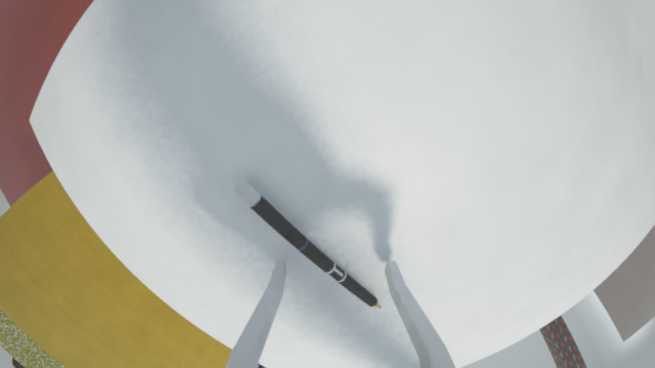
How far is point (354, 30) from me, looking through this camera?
~8.1 centimetres.
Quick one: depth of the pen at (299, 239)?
~12.6 centimetres.
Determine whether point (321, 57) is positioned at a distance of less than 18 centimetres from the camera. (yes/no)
Yes.
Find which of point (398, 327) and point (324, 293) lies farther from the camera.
Point (398, 327).
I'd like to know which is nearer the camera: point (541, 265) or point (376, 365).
Point (541, 265).
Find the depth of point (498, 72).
~8.7 centimetres.
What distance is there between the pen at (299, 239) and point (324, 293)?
~6.6 centimetres.
